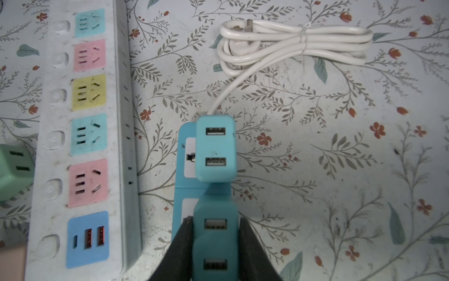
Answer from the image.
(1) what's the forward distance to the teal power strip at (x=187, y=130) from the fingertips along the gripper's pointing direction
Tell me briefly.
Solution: About 7.3 cm along the axis.
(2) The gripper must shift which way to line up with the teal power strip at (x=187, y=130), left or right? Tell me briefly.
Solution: Hmm, left.
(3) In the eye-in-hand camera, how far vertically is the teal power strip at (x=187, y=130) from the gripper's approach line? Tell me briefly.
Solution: You need 2.6 cm up.
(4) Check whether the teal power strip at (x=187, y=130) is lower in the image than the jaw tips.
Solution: No.
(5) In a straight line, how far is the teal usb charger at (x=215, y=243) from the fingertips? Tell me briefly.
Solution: 1.2 cm from the fingertips.
